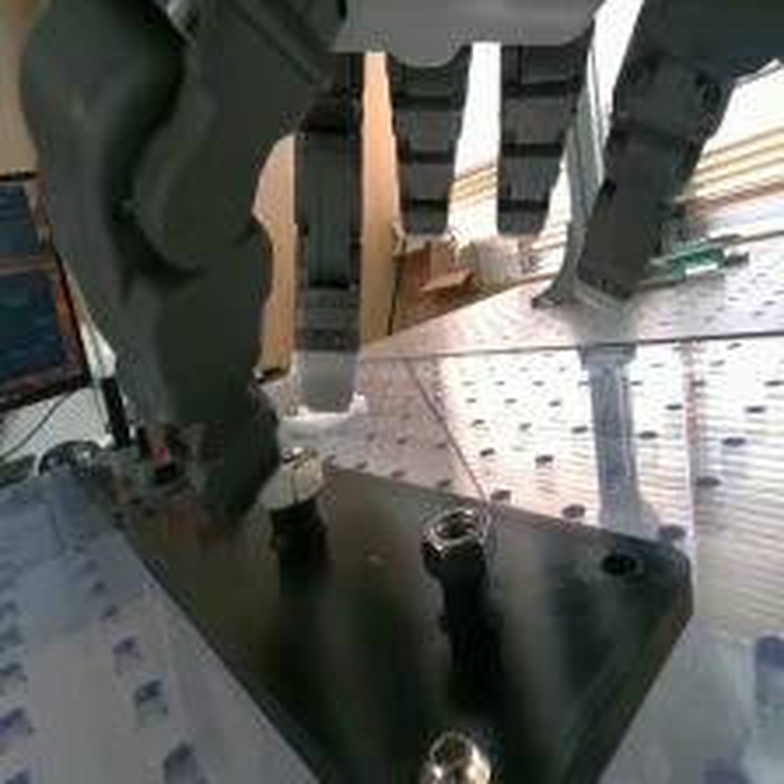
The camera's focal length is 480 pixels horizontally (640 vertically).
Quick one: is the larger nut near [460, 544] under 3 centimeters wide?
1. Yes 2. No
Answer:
1
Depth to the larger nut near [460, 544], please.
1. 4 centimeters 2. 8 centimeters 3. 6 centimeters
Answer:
2
